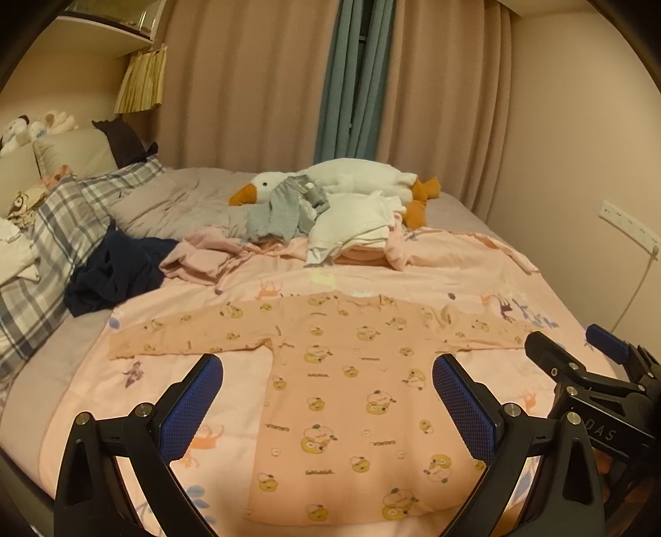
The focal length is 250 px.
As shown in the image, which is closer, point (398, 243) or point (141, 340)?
point (141, 340)

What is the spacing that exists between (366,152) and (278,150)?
1.665 ft

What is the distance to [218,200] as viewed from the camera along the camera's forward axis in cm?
90.4

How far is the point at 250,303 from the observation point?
533 mm

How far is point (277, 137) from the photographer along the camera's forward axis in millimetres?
1269

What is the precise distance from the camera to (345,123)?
4.019 feet

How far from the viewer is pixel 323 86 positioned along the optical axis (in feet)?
3.61

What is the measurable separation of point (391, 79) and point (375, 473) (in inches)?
64.19

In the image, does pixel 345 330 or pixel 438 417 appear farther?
pixel 345 330

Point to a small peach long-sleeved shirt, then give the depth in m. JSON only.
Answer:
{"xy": [351, 397], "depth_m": 0.365}

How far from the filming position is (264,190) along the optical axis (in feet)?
2.96

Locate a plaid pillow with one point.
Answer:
(54, 248)

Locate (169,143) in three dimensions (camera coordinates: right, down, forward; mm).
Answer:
(-973, -850, 1147)

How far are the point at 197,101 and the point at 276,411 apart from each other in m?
1.59

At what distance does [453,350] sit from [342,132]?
127.3 centimetres

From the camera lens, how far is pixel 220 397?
336 millimetres

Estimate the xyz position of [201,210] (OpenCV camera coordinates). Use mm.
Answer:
(-456, -256, 797)

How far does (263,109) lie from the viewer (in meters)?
1.16

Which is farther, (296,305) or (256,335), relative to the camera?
(296,305)
